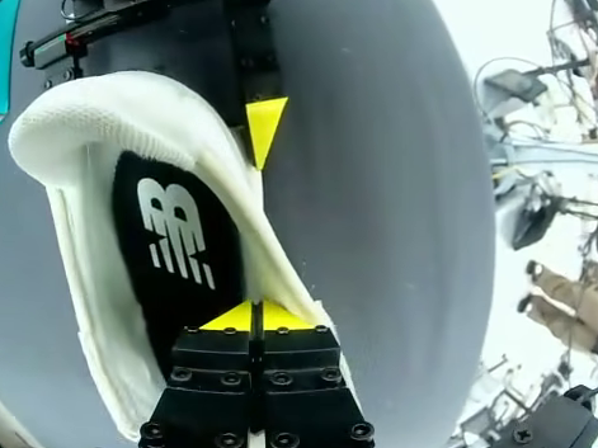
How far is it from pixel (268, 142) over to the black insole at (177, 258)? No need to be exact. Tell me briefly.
Close to 71 mm.
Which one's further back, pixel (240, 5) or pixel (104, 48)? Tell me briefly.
Pixel (104, 48) is farther.
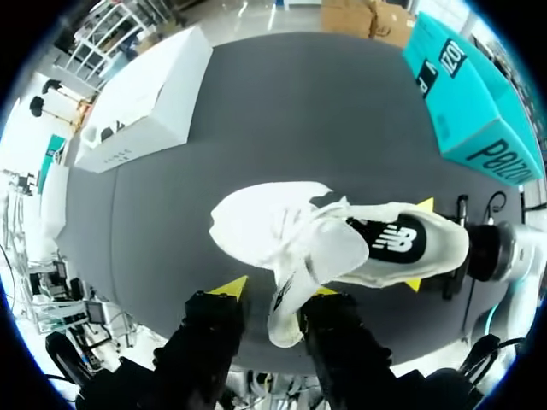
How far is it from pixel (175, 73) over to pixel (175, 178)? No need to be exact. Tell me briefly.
Close to 194 mm.
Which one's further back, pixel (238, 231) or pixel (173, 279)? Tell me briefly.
Pixel (173, 279) is farther.
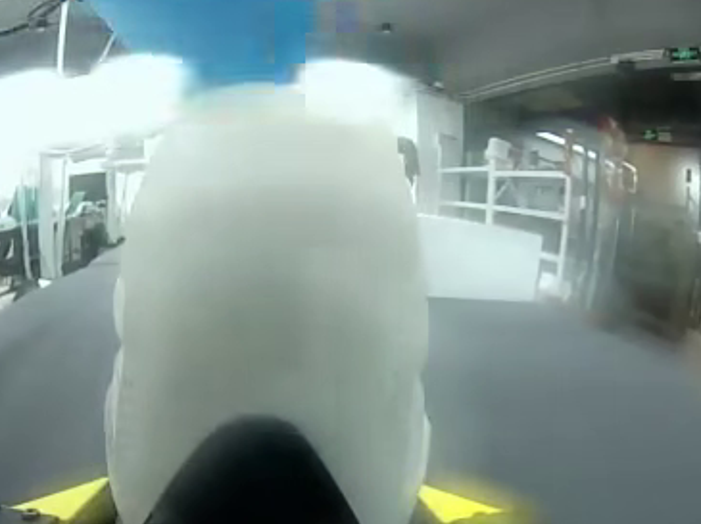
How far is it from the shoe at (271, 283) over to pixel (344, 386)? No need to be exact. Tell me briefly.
Close to 22 mm.
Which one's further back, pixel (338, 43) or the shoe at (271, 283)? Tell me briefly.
Pixel (338, 43) is farther.
